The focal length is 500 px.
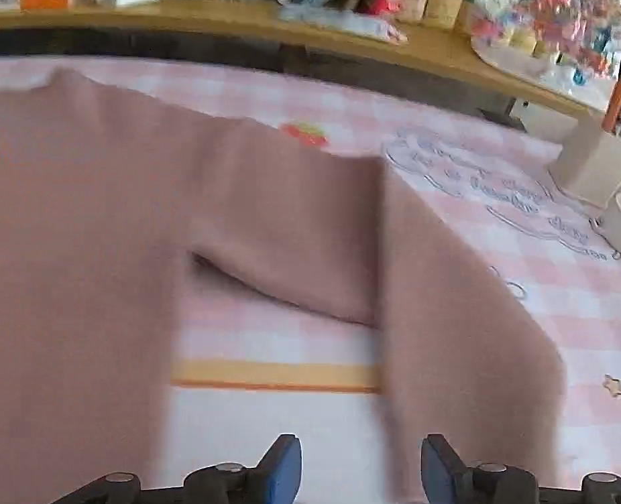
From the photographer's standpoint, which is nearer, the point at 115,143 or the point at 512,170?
the point at 115,143

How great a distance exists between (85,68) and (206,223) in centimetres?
25.7

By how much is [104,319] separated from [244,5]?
38.8 centimetres

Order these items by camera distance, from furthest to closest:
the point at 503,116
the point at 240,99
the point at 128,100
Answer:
the point at 503,116
the point at 240,99
the point at 128,100

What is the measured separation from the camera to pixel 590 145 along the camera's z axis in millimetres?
374

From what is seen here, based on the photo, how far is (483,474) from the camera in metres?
0.09

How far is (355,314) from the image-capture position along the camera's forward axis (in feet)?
0.79

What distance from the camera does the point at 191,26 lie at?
43.3 centimetres

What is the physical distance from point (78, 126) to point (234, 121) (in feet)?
0.35

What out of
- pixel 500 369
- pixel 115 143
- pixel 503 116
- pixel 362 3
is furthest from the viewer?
pixel 503 116

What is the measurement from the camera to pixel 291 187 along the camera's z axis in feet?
0.99

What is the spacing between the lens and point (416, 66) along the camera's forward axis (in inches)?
18.10

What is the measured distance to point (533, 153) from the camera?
1.476ft

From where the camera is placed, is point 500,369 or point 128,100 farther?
point 128,100

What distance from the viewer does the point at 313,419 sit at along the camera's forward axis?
0.648 feet

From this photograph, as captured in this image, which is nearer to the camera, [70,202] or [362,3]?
[70,202]

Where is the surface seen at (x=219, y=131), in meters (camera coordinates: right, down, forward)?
(-0.061, -0.081, 0.326)

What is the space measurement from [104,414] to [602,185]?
0.41m

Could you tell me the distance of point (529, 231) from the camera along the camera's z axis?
0.34 m

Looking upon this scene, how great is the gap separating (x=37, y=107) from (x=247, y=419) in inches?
11.00

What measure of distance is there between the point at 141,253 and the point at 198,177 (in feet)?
0.23

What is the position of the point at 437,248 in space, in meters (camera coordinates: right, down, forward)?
(0.065, -0.002, 0.254)

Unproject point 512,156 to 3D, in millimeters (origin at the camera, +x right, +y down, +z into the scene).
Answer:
(182, -92, 429)
